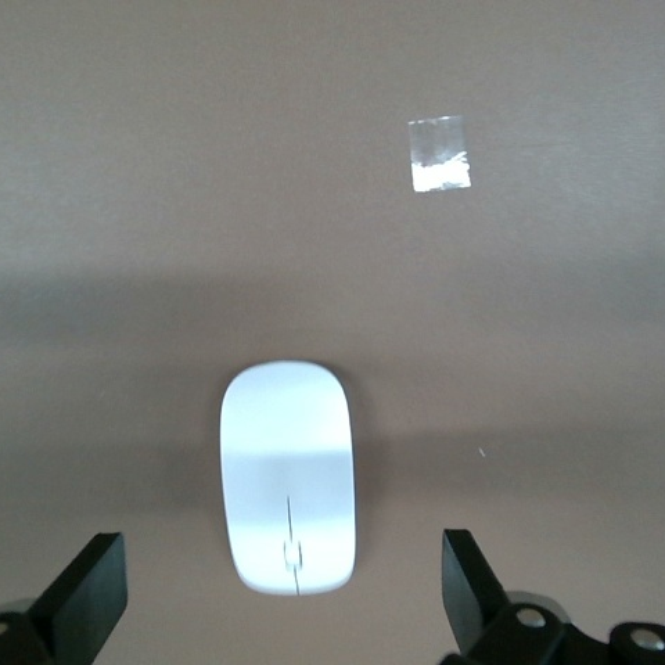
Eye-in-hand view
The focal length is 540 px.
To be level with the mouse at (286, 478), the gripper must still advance 0.085 metres.
